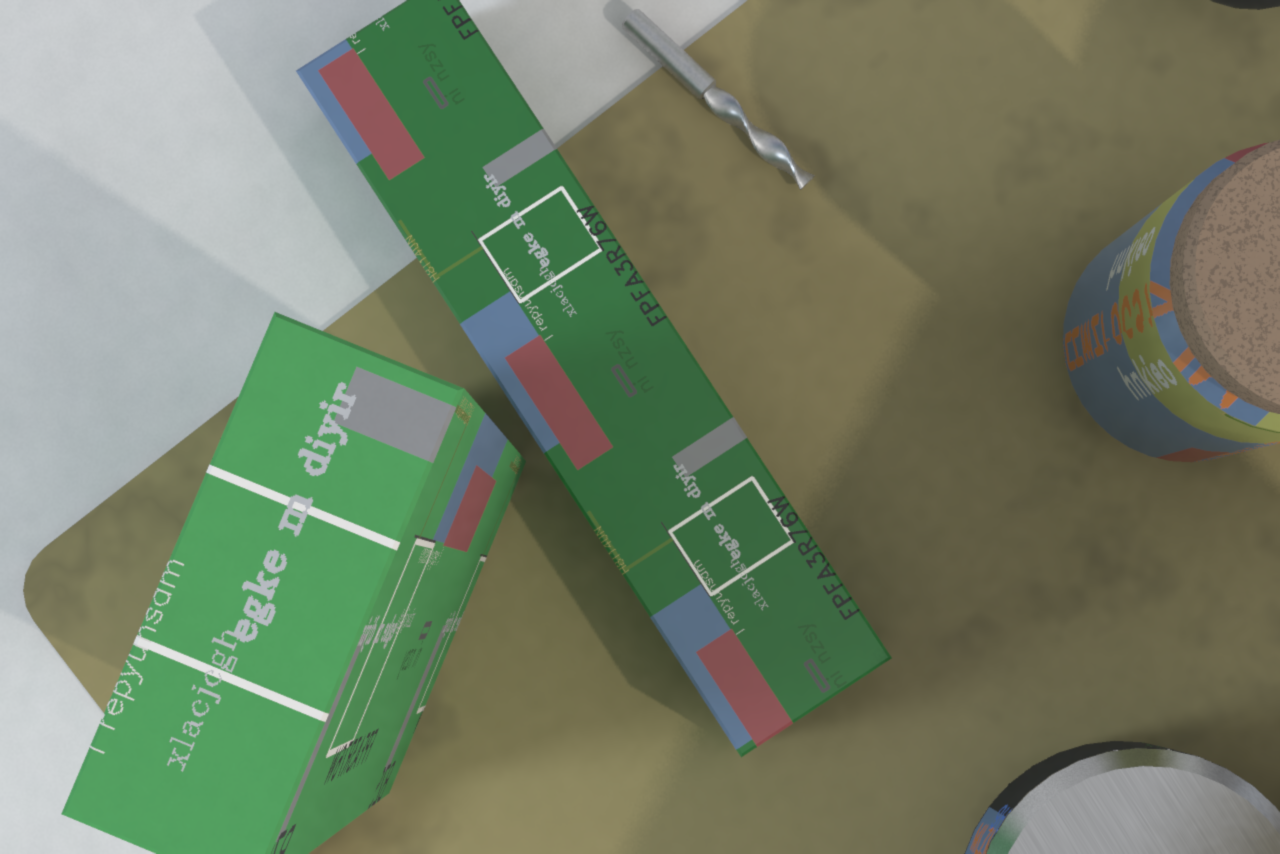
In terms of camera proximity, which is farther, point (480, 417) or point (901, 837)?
point (901, 837)

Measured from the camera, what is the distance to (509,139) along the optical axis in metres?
0.512

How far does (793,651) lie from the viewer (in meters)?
0.501

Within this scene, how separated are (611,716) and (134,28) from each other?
0.731ft

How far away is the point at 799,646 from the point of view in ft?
1.643

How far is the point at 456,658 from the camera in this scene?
1.764 ft

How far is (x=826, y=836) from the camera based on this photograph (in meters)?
0.534

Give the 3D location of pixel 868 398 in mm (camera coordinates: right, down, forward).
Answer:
(60, -7, 543)

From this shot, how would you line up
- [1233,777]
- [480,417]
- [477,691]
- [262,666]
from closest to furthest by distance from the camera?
[262,666] → [480,417] → [1233,777] → [477,691]

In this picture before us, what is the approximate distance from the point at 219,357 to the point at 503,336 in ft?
0.285

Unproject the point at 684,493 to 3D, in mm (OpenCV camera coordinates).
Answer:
(11, 16, 504)

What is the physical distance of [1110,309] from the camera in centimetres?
48.3

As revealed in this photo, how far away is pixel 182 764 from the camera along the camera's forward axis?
35.0 cm

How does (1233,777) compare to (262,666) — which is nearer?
(262,666)

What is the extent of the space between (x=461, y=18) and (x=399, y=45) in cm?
1.7

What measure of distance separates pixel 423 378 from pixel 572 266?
15.7cm

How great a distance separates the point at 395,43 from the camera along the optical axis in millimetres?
514
